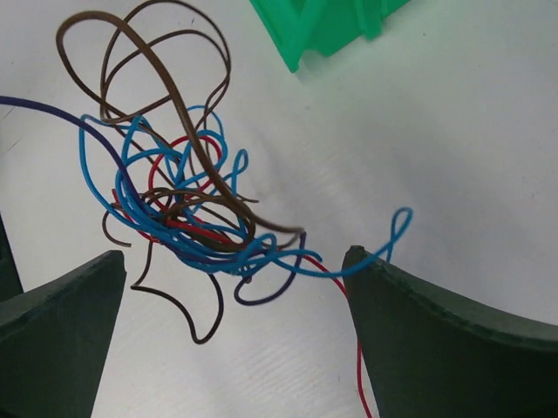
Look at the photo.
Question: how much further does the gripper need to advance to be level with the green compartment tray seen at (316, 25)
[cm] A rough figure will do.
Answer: Approximately 14 cm

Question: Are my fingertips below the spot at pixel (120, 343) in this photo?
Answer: No

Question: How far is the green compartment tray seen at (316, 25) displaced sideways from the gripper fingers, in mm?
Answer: Right 50 mm

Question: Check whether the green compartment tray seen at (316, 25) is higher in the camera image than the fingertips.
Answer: Yes

